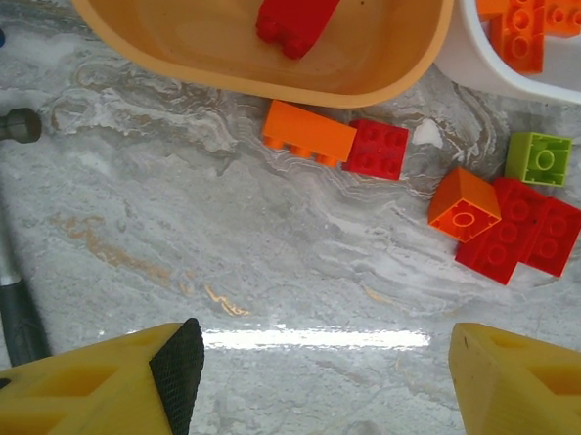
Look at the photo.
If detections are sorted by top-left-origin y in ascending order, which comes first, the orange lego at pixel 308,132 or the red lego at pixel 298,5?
the red lego
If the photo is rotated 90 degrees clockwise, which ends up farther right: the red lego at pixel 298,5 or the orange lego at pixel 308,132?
the red lego
